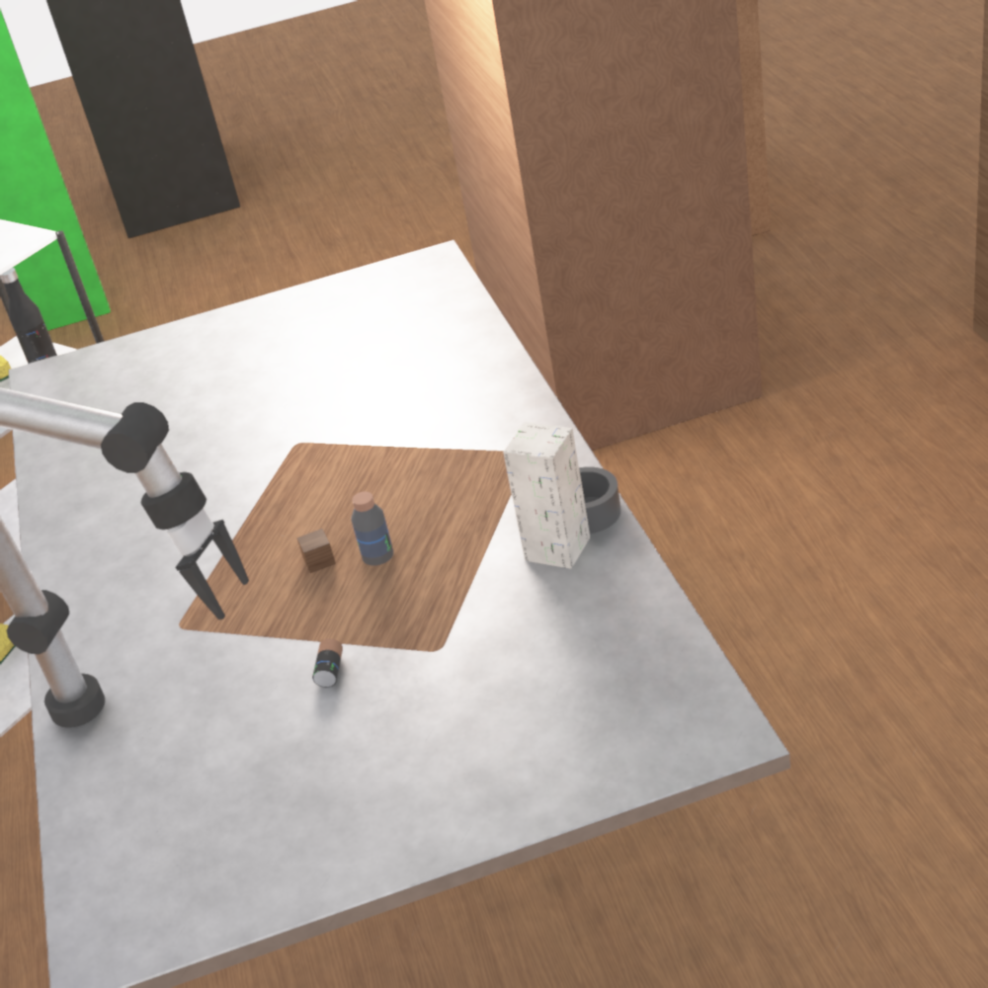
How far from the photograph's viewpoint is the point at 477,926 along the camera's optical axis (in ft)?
8.133

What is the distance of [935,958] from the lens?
7.526 feet

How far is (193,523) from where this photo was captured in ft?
5.861

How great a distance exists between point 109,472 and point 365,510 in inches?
23.22

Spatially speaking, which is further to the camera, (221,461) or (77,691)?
(221,461)

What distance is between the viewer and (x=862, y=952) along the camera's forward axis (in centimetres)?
232.3

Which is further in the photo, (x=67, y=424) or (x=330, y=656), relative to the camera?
(x=330, y=656)

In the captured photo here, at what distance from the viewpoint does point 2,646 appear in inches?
126.48

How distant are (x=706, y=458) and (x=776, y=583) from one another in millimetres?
456

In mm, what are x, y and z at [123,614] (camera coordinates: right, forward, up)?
(-546, 2209, -177)

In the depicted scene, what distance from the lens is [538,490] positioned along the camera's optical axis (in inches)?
80.90

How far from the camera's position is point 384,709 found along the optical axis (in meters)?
1.961

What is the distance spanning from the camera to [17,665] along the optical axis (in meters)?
3.193

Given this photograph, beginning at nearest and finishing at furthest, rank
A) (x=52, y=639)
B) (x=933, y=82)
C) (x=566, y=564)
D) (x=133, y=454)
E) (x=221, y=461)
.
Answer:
(x=133, y=454)
(x=52, y=639)
(x=566, y=564)
(x=221, y=461)
(x=933, y=82)

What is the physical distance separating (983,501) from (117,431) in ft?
6.622

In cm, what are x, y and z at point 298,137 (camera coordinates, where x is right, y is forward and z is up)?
(-68.1, 523.1, 124.2)

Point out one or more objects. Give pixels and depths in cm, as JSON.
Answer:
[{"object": "bottle", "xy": [370, 530], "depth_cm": 216.2}, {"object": "box", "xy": [547, 494], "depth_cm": 205.2}]

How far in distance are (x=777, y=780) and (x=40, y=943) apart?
131.2 centimetres
